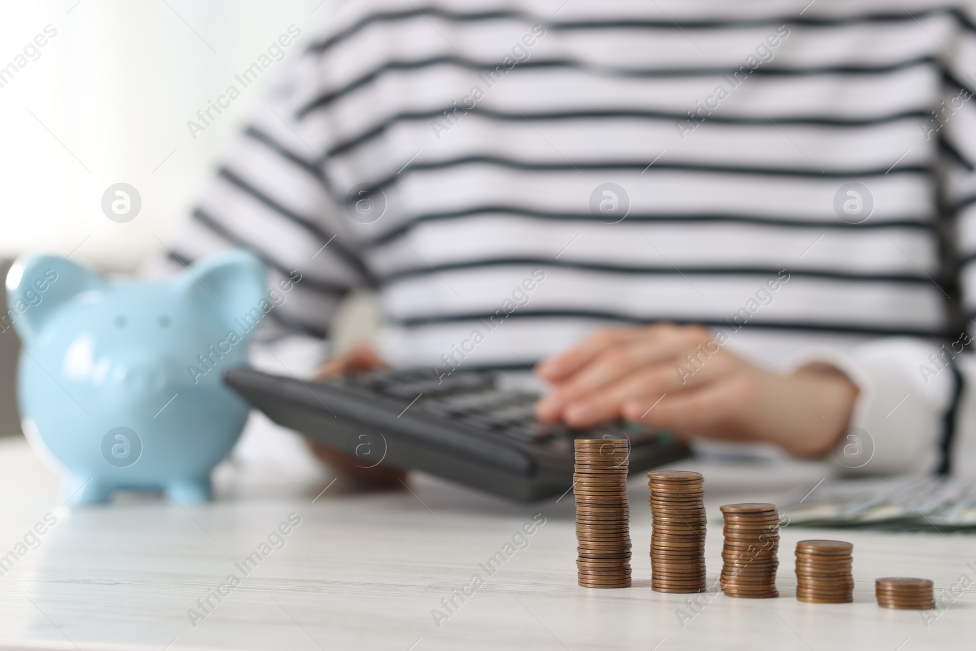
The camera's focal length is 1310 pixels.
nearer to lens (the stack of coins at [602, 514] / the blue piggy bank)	The stack of coins
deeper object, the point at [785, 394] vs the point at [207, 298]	The point at [785, 394]
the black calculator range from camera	50 cm
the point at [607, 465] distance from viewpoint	41 cm
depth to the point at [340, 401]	51 cm
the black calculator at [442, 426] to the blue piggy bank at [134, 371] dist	13 cm
